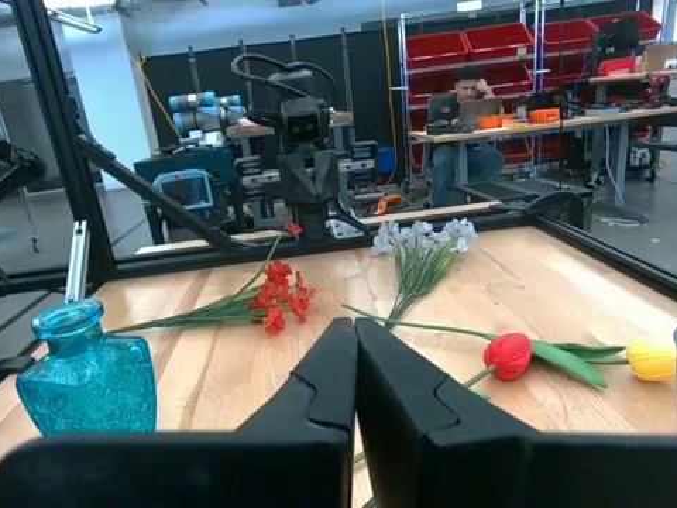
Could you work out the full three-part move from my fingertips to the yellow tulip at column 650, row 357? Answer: 25.2 centimetres right / 14.0 centimetres down / 20.5 centimetres forward.
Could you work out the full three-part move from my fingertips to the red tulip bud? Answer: 15.0 centimetres right / 15.1 centimetres down / 22.9 centimetres forward.
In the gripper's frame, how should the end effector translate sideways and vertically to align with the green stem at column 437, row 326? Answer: 12.2 centimetres right / 18.0 centimetres down.
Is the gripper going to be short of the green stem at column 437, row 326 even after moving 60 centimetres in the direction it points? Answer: No.
